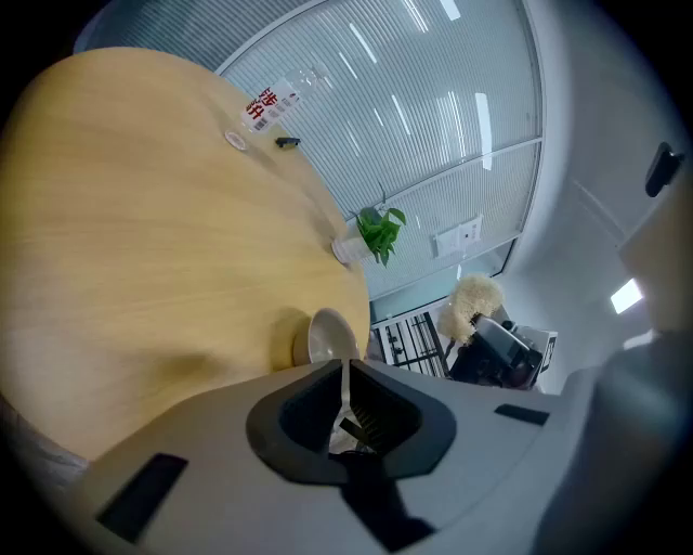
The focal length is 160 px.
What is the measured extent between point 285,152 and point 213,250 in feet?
1.69

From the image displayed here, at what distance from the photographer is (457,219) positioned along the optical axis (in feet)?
3.46

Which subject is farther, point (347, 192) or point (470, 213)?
point (470, 213)

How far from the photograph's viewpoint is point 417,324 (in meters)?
2.09

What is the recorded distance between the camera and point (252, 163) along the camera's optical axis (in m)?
0.28

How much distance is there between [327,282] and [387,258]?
21.7 centimetres

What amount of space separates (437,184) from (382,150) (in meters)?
0.42

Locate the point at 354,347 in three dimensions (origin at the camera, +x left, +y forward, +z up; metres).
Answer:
(-0.013, 0.254, -0.115)

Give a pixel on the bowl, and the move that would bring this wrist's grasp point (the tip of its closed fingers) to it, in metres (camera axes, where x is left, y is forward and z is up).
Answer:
(327,336), offset (0.039, 0.141, -0.041)

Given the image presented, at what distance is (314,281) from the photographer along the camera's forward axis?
31.6cm

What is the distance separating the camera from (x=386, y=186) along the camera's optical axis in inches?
35.05

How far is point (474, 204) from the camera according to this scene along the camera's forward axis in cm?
96.0

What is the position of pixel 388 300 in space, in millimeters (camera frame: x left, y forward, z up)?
(-465, 1796, -267)

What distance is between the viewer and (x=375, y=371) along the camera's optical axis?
0.09m

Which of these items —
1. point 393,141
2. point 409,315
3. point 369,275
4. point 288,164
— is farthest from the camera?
point 409,315

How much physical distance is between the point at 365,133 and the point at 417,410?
3.284ft

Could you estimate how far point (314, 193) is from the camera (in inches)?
21.19

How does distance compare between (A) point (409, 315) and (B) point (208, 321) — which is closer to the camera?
(B) point (208, 321)
